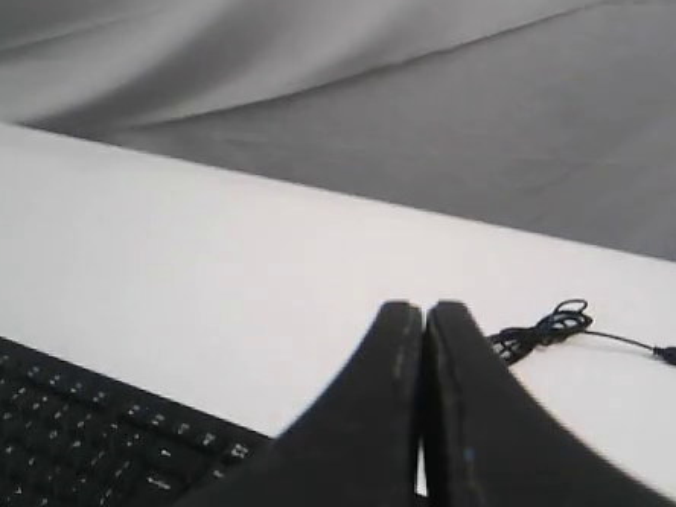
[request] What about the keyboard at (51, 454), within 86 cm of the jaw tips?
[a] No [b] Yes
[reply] b
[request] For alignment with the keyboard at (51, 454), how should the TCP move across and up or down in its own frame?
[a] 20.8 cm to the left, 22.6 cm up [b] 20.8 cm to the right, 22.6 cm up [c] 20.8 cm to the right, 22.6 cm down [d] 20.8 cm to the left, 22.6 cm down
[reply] d
